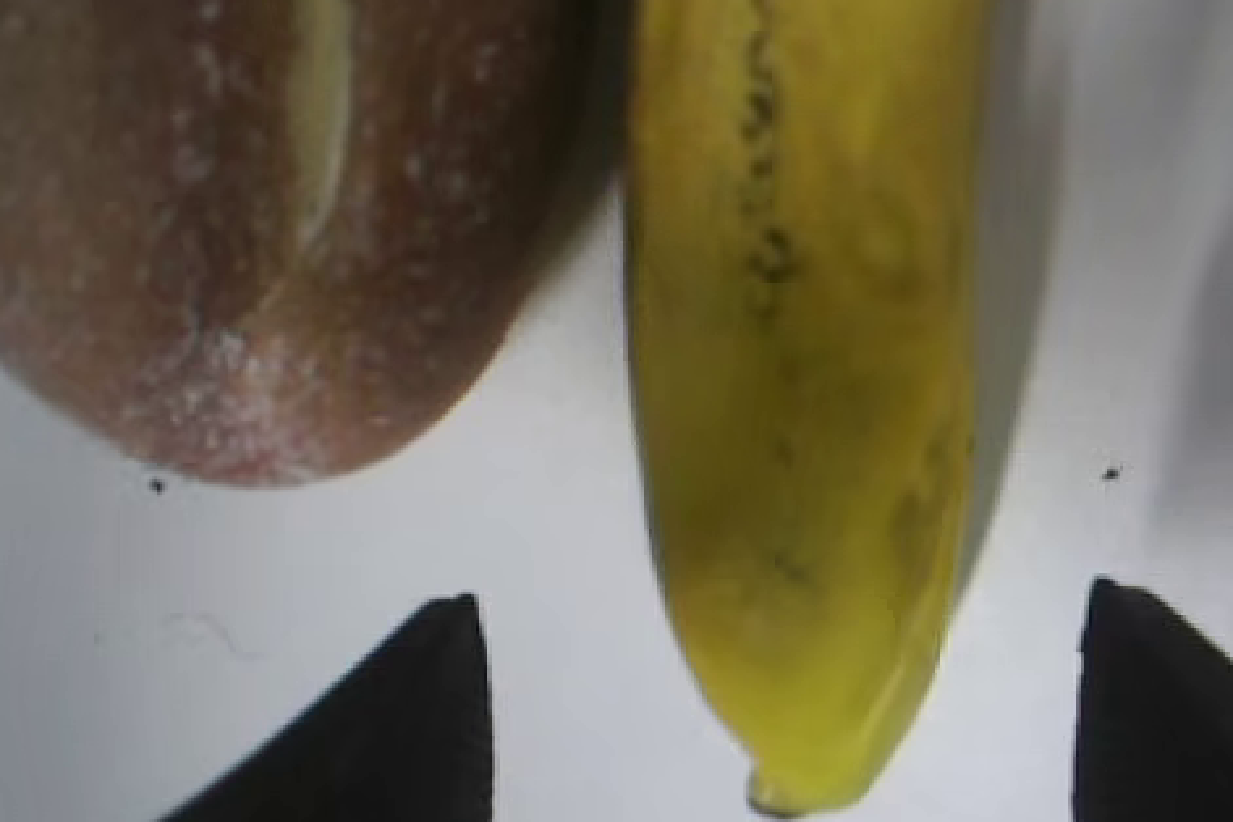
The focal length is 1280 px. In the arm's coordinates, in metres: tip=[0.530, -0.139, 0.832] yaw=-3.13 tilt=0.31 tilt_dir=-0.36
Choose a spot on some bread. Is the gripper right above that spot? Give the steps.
Bread: pixel (265, 124)
Spot straight below the gripper: (812, 624)
Offset right in the image ≈ -0.040 m
Offset up in the image ≈ 0.051 m
Image right, in the arm's axes = (cos(yaw), sin(yaw)) = (cos(-3.13), sin(-3.13)) = (-1.000, -0.012)
Image up, in the arm's axes = (-sin(yaw), cos(yaw)) = (0.012, -1.000)
Move = offset right × image right + offset up × image up = -0.040 × (-1.000, -0.012) + 0.051 × (0.012, -1.000) = (0.041, -0.051) m
Goal = tip + move = (0.530, -0.139) + (0.041, -0.051) = (0.571, -0.190) m
Distance to move = √(0.041² + (-0.051)²) = 0.065 m
Lined up (within 0.02 m)? 0.065 ≥ 0.02, so no
